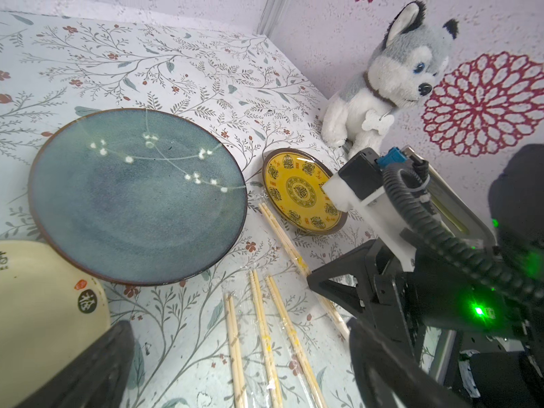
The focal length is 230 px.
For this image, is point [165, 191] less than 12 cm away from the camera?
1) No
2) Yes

1)

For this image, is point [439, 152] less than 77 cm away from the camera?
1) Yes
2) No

1)

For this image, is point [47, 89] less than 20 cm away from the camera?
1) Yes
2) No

2)

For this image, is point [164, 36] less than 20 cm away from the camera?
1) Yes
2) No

2)

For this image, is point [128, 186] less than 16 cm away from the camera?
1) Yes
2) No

2)

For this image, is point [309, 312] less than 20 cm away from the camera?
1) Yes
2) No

2)

